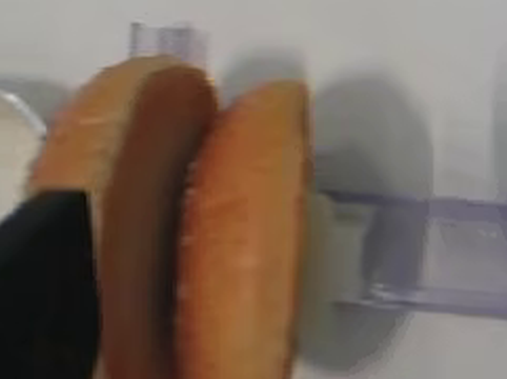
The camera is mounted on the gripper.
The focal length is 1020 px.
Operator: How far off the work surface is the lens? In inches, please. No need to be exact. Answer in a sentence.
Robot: The camera is 12 inches above the work surface.
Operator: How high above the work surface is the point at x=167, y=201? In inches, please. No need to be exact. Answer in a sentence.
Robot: Relative to the work surface, the height of the point at x=167, y=201 is 3 inches.
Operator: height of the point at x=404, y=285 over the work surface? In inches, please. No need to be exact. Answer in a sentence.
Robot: The point at x=404, y=285 is 0 inches above the work surface.
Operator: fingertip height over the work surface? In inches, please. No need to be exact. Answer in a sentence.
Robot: The fingertips are 8 inches off the work surface.
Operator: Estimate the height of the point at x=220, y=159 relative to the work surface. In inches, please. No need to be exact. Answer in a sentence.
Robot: Measured up from the work surface, the point at x=220, y=159 is at 3 inches.
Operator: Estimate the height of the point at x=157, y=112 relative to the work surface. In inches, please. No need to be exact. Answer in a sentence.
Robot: The point at x=157, y=112 is 3 inches above the work surface.
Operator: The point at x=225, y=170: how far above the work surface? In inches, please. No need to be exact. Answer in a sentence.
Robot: Measured up from the work surface, the point at x=225, y=170 is at 3 inches.
